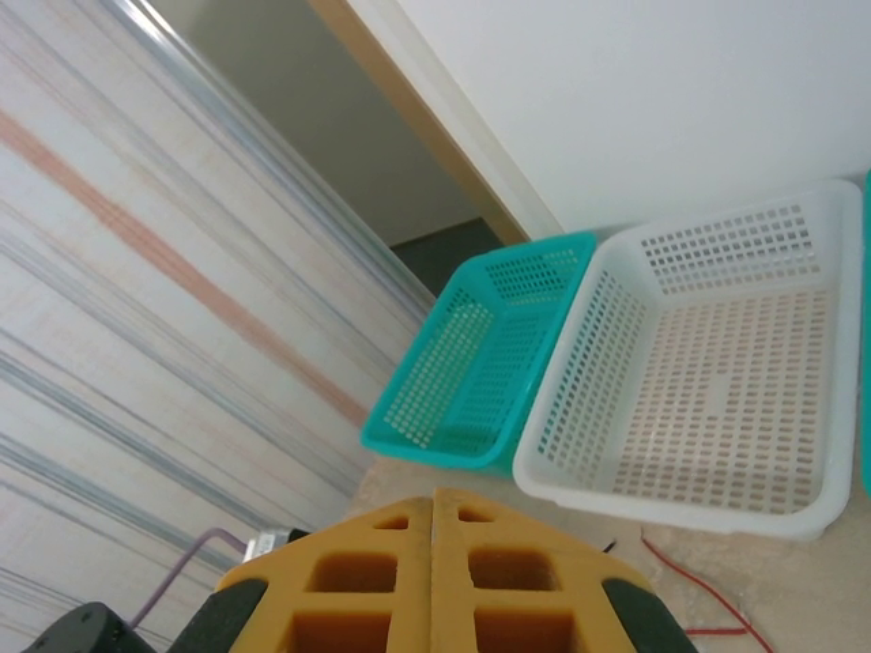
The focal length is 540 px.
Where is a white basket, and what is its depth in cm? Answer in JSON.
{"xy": [694, 407], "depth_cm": 54.2}
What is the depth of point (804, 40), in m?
0.491
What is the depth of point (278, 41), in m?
2.622
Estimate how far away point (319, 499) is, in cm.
87.2
